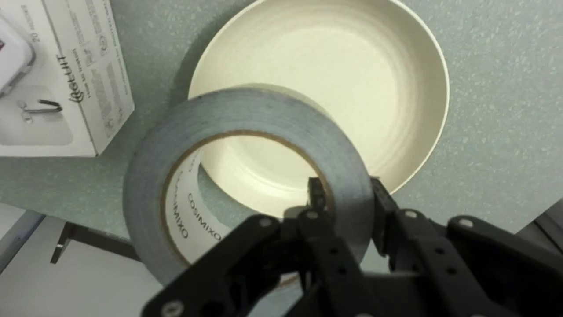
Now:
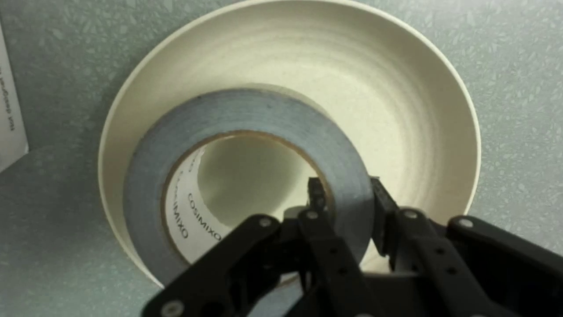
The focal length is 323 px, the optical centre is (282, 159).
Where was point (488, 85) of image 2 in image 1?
[459, 30]
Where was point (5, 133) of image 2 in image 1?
[123, 95]
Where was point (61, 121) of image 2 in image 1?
[154, 85]
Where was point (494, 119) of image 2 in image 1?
[466, 55]
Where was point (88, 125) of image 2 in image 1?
[172, 86]
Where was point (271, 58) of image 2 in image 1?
[295, 26]
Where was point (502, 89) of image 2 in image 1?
[470, 32]
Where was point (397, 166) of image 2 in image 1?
[393, 98]
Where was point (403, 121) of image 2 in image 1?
[394, 63]
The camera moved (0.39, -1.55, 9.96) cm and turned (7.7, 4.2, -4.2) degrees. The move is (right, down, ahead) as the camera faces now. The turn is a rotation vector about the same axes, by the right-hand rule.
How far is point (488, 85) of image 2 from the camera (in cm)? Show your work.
Match in image 1: (459, 30)
Lens distortion: small
With the camera's turn undone = (459, 30) rotated by (-7.7, -4.2, 4.2) degrees = (430, 93)
Parallax in x = 430 − 488 = -58 px
Pixels from centre = 430 − 282 = 148 px
Depth = (focal length × move right − pixels from centre × move ahead) / parallax = (323 × 0.39 − 148 × 9.96) / (-58) = (125.97 − 1474.08) / (-58) = -1348.11 / (-58) = 23.2 cm
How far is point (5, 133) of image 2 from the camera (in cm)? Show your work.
Match in image 1: (123, 95)
Lens distortion: small
With the camera's turn undone = (123, 95) rotated by (-7.7, -4.2, 4.2) degrees = (100, 125)
Parallax in x = 100 − 5 = 95 px
Pixels from centre = 100 − 282 = -182 px
Depth = (focal length × move right − pixels from centre × move ahead) / parallax = (323 × 0.39 − (-182) × 9.96) / 95 = (125.97 − (-1812.72)) / 95 = 1938.69 / 95 = 20.4 cm
